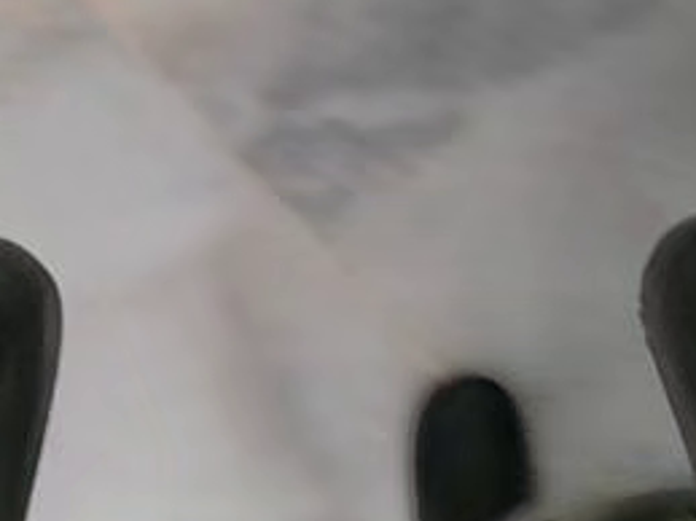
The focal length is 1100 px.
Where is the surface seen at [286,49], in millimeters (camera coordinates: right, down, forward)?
(-39, -130, 672)

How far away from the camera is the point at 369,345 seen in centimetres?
65.4

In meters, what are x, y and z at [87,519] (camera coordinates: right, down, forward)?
(-0.159, 0.158, 0.661)

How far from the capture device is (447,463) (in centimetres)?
61.4

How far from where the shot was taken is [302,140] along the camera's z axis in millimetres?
666

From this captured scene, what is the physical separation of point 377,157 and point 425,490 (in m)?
0.198

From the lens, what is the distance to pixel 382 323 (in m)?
0.654

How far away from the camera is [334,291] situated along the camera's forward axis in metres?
0.658

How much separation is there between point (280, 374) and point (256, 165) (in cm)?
12.8

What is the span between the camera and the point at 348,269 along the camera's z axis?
0.658 metres

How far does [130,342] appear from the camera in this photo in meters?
0.666

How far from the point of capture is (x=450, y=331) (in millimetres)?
651

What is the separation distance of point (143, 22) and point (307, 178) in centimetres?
14.6

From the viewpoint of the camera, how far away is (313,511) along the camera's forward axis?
0.650 metres

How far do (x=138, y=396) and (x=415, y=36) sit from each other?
0.908ft

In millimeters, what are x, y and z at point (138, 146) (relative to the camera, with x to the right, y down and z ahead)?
(-131, -71, 674)
